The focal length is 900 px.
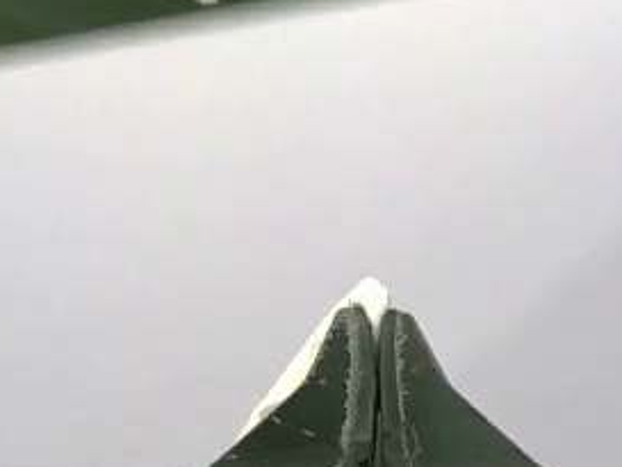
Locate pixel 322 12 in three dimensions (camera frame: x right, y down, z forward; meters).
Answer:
(0.010, -0.182, 0.733)

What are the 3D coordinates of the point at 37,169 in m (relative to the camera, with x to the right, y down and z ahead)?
(-0.244, -0.058, 0.825)

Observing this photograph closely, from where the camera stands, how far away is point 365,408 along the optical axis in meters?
0.103

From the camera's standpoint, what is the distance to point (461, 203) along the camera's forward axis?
70.1 cm

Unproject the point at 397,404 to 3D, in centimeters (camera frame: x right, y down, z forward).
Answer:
(1.0, 2.0, 10.3)

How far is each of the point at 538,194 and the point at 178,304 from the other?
32.1 cm

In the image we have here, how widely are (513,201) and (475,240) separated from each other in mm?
43

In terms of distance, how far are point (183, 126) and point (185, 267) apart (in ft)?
0.398

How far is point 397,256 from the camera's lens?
2.361ft

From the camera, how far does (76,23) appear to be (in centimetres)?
307.8

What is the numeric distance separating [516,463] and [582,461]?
0.640 meters

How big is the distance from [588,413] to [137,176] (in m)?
0.427

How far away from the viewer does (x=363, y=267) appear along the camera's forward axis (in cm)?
72.9

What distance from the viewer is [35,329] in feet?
2.723

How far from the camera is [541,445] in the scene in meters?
0.686

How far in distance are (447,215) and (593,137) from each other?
0.128m

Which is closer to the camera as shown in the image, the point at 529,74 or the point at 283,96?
the point at 529,74

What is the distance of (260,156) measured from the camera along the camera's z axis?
0.756 metres

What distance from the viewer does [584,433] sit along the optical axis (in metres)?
0.676
